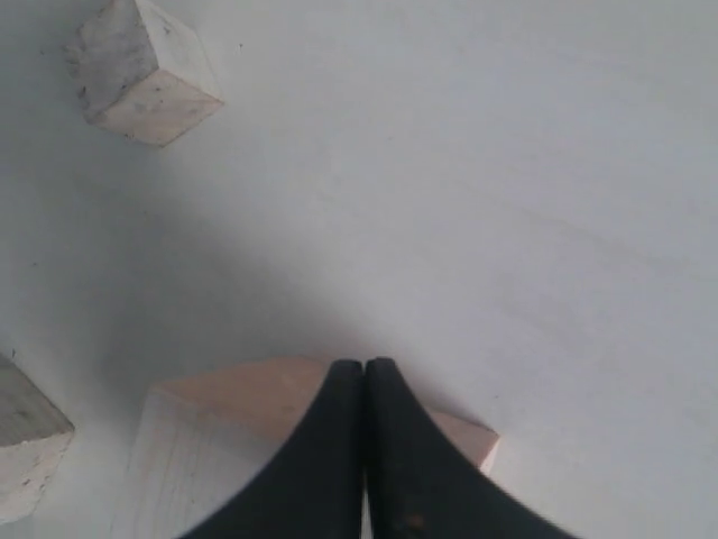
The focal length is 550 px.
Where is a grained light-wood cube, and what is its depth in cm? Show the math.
Pixel: (140, 70)
Opposite edges: (79, 96), (202, 47)
Size in pixels = √((202 − 79)² + (96 − 47)²) = 132 px
Physical size ≈ 5.5 cm
Depth = focal length × physical size / size in pixels = 550 × 5.5 / 132 = 22.9 cm
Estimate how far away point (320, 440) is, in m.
0.084
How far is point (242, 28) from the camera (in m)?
0.240
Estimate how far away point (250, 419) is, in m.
0.135
